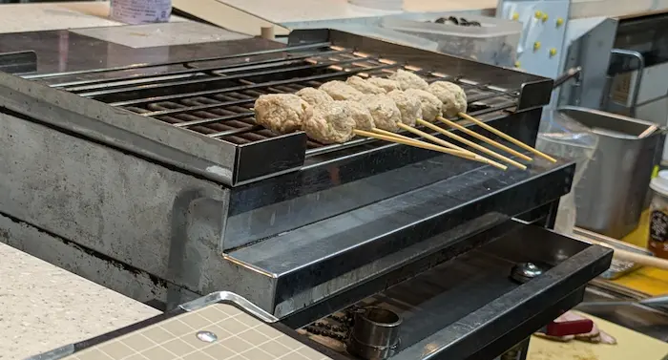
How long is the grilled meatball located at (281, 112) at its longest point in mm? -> 41
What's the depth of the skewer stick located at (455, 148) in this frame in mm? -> 1025
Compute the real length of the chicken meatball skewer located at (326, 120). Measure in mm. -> 161
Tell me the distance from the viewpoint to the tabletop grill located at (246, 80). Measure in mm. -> 1143
